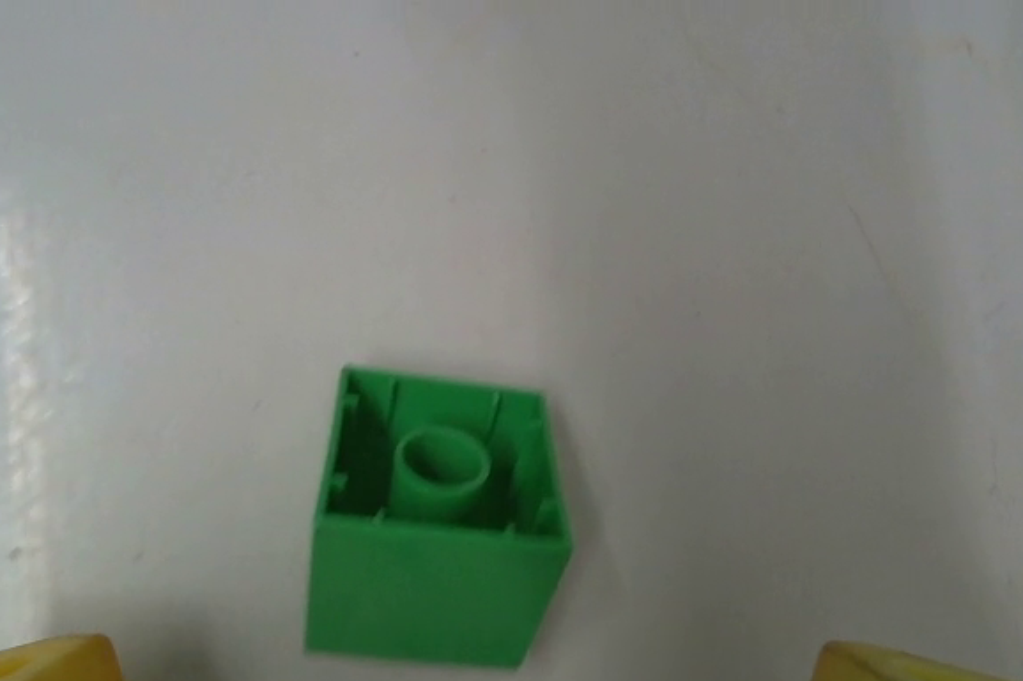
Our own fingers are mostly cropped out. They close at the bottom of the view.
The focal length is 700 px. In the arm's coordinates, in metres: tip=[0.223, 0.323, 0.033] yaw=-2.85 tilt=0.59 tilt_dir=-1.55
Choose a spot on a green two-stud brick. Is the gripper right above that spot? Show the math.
Green two-stud brick: pixel (439, 535)
Going straight down, the gripper lands at: (467, 671)
Offset right in the picture ≈ -0.006 m
Offset up in the picture ≈ 0.019 m
Picture right, in the arm's axes = (cos(yaw), sin(yaw)) = (cos(-2.85), sin(-2.85)) = (-0.958, -0.287)
Picture up, in the arm's axes = (-sin(yaw), cos(yaw)) = (0.287, -0.958)
Move = offset right × picture right + offset up × picture up = -0.006 × (-0.958, -0.287) + 0.019 × (0.287, -0.958) = (0.011, -0.016) m
New position = tip + move = (0.223, 0.323) + (0.011, -0.016) = (0.234, 0.307) m
Distance to move = √(0.011² + (-0.016)²) = 0.019 m
Lined up (within 0.02 m)? 0.019 < 0.02, so yes
